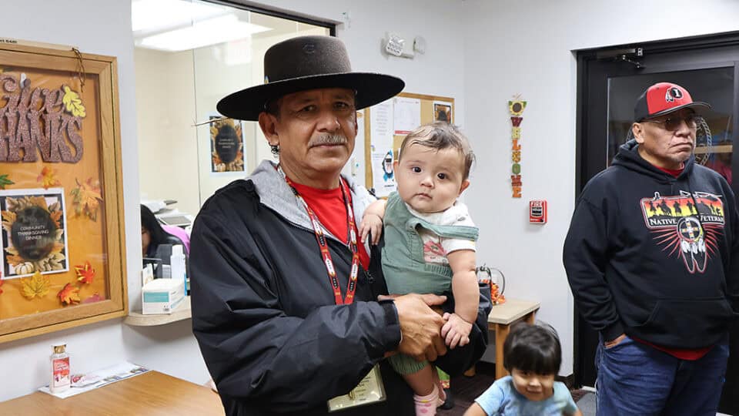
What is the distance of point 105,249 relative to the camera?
248 cm

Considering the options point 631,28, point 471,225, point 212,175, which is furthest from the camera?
point 631,28

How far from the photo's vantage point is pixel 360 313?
1202mm

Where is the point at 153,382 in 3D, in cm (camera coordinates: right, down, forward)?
(-82, 66, 232)

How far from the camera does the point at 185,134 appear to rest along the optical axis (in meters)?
2.98

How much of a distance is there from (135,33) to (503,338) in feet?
9.01

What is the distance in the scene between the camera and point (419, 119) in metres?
4.16

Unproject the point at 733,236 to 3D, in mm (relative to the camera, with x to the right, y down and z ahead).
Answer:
(1578, 125, 2654)

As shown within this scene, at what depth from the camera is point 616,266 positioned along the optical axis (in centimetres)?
252

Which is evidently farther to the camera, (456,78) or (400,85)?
(456,78)

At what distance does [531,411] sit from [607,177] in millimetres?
1311

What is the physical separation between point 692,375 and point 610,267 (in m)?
0.53

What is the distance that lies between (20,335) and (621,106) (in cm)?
354

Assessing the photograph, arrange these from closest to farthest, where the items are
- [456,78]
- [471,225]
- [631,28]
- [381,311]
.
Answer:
[381,311], [471,225], [631,28], [456,78]

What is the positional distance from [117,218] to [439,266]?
159 centimetres

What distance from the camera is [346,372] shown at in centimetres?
115

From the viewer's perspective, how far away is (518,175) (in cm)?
429

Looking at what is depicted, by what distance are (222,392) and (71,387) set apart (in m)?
1.36

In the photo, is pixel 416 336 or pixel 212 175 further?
pixel 212 175

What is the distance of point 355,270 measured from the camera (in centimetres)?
141

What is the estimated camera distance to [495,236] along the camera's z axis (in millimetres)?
4438

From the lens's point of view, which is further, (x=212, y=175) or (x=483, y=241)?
(x=483, y=241)

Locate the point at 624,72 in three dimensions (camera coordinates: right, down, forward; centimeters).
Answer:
(162, -86, 389)
